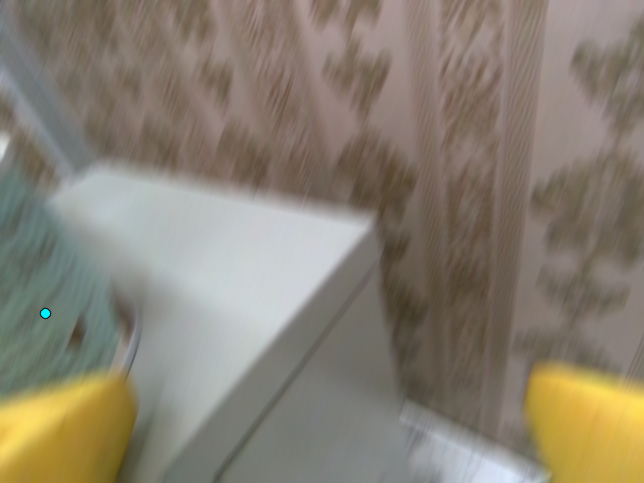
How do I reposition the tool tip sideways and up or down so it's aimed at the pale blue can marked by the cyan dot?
Left 6.4 centimetres, up 2.0 centimetres.
